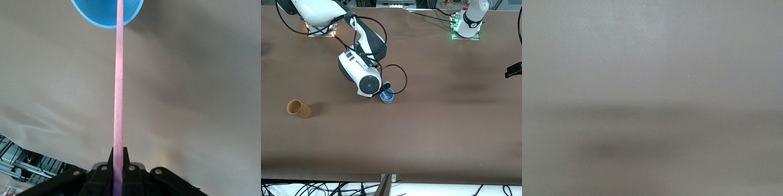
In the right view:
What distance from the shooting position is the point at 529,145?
545 millimetres

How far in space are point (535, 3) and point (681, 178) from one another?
1.659 feet

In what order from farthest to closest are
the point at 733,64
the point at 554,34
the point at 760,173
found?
the point at 760,173 → the point at 733,64 → the point at 554,34

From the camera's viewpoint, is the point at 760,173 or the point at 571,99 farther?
the point at 760,173

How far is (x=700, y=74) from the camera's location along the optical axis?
55.8cm

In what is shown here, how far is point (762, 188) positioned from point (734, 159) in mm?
117

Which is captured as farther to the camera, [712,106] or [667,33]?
[712,106]

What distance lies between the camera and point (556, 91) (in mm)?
530

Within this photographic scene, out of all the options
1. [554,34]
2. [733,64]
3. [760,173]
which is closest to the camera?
[554,34]

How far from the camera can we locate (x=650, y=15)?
0.523 metres

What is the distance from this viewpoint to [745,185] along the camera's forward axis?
2.048 feet

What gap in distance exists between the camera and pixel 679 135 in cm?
58.0

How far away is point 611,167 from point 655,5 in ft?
1.218

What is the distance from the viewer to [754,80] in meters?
0.574

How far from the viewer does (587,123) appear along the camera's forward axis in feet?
1.807

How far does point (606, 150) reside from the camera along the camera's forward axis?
0.568m

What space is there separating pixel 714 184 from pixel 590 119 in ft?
1.137

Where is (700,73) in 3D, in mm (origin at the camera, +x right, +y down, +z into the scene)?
(106, -53, 558)

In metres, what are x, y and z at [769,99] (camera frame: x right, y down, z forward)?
(0.270, 0.005, 0.587)

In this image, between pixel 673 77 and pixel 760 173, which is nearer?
pixel 673 77

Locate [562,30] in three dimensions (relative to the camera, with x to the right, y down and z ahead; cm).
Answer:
(-18.4, -13.8, 50.9)

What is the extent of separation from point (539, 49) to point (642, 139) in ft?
0.970

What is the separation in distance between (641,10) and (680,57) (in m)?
0.127
